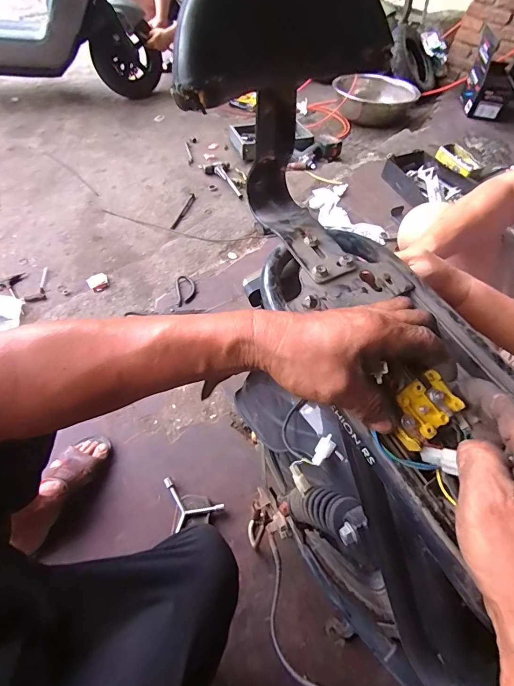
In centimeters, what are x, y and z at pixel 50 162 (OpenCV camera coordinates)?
(-86.8, -76.2, 147.9)

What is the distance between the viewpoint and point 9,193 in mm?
1326

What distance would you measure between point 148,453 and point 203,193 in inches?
40.03

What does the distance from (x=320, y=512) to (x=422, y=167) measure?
1.417 m

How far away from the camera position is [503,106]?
1.752m

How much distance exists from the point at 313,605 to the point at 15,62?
234.5 centimetres

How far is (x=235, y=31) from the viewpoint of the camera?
0.775 feet

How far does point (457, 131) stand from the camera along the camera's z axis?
166.9 cm

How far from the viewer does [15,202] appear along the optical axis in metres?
1.315

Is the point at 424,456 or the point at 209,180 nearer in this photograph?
the point at 424,456

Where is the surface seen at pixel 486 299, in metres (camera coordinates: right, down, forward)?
(0.260, -0.053, 0.426)

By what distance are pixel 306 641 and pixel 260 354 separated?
0.653 m

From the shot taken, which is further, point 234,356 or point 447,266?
point 447,266

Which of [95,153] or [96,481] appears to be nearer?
[96,481]

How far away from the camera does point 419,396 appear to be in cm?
28.1

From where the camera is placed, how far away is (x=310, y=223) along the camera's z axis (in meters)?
0.374

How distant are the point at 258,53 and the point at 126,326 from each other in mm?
222

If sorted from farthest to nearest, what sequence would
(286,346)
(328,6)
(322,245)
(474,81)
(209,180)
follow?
(474,81) → (209,180) → (322,245) → (328,6) → (286,346)

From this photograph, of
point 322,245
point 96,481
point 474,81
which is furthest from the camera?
point 474,81

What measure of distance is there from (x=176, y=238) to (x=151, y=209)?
0.228 m

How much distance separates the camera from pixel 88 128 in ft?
5.471

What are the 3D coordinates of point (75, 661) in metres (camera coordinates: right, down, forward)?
(-0.188, 0.323, 0.409)

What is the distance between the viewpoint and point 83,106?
5.950 ft
